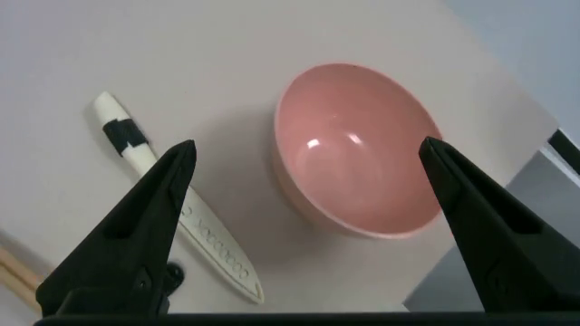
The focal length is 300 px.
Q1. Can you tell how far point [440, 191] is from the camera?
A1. 113 millimetres.

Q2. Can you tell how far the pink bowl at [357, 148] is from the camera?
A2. 309 millimetres.

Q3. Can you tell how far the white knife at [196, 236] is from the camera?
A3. 226 millimetres.

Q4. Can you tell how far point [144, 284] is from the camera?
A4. 79 millimetres.

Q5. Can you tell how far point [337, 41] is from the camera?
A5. 395 millimetres.

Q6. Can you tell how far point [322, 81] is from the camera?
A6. 273 millimetres.

